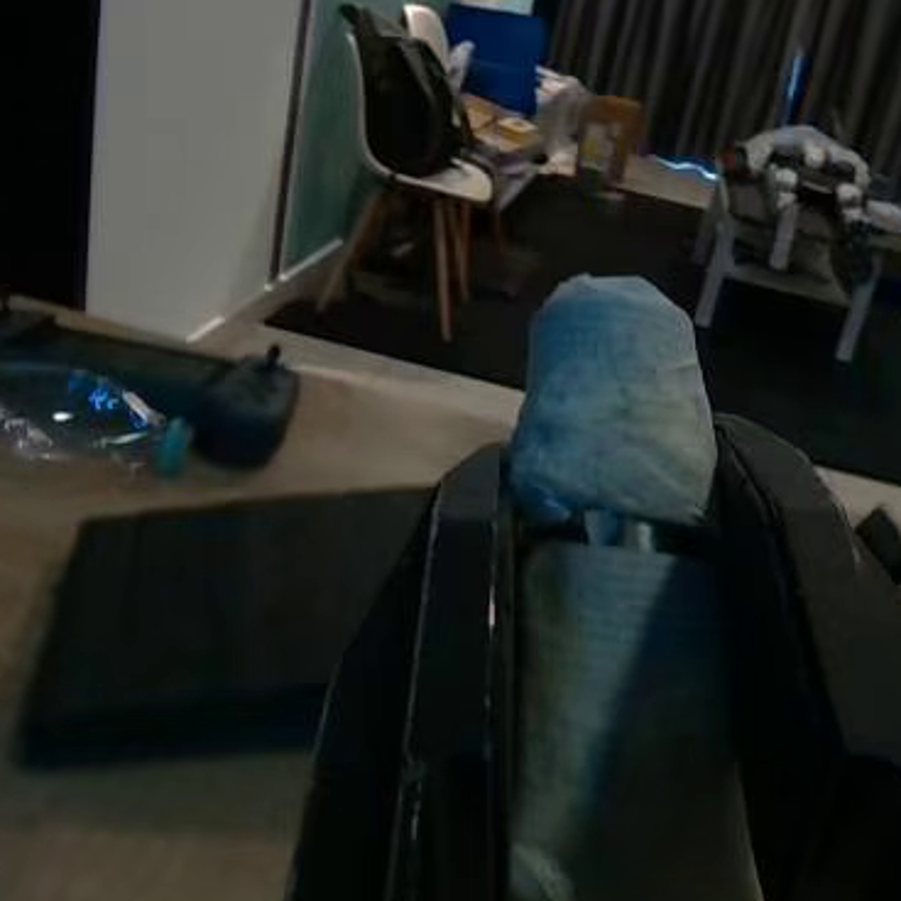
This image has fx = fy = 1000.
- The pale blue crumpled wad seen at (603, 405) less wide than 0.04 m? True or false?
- True
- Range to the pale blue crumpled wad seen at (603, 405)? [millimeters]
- Close to 97 mm.
